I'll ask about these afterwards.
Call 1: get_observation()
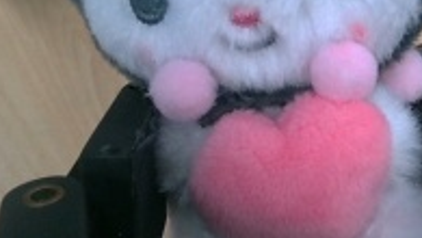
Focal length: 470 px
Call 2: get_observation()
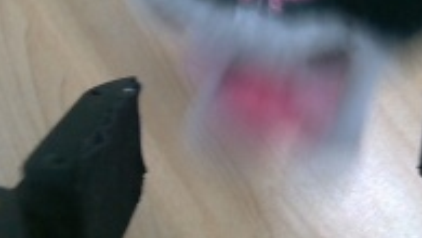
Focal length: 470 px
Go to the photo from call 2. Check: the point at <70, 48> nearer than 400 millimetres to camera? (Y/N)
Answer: Y
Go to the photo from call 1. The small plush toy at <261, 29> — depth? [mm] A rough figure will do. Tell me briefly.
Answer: 71 millimetres.
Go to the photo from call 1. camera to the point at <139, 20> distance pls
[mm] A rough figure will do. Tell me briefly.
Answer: 76 millimetres.
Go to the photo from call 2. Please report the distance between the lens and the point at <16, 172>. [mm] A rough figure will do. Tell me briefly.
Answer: 213 millimetres from the camera.
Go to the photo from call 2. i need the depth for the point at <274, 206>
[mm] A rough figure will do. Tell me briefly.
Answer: Its depth is about 212 millimetres.
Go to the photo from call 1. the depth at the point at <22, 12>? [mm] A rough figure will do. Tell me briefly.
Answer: The point at <22, 12> sits about 335 millimetres away.
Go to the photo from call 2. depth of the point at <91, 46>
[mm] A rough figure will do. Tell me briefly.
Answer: I'd say 216 millimetres.
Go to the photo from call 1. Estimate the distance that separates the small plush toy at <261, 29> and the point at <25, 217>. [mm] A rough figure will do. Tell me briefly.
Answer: That's roughly 43 millimetres.
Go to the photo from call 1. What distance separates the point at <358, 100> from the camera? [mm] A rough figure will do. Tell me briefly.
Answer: The point at <358, 100> sits about 73 millimetres away.
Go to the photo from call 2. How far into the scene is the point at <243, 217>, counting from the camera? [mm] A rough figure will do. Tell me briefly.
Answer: About 212 millimetres from the camera.
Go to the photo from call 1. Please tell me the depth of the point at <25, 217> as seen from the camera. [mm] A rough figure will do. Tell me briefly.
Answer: The depth is 67 millimetres.
